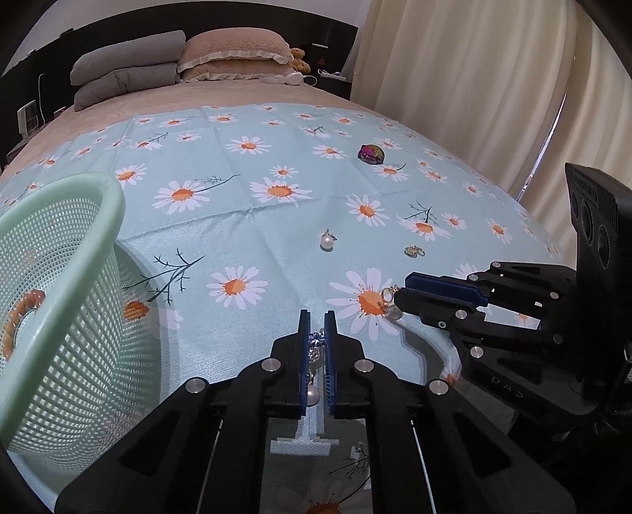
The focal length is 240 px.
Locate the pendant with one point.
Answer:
[389,303]

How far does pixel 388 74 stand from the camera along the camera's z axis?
3.894 feet

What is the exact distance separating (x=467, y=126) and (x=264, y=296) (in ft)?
4.181

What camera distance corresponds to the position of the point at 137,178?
0.216m

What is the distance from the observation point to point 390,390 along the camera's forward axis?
2.56 inches

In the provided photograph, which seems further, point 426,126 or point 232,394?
point 426,126

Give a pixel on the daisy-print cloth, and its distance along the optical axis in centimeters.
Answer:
(257, 245), 19.1 centimeters

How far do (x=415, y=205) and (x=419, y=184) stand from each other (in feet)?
0.247

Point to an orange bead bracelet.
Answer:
[20,312]

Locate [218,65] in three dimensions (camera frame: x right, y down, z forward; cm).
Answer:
(-52.3, -102.9, 92.3)

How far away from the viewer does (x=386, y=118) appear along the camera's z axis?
2.657ft

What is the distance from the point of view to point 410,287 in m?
0.157

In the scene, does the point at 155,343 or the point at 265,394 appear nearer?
the point at 265,394

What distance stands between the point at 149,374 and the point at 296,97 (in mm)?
840

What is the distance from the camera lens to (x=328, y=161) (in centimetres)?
33.3

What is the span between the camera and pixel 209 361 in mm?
119

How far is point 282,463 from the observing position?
3.57 inches

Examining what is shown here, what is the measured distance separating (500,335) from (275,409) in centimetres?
10.8

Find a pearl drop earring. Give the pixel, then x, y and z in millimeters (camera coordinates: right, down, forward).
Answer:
[313, 395], at (-1, 76, 119)

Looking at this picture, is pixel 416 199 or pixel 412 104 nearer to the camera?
pixel 416 199

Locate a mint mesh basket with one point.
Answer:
(99,198)

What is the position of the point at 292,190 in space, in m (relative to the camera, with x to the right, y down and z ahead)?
(-0.025, -0.073, 0.258)
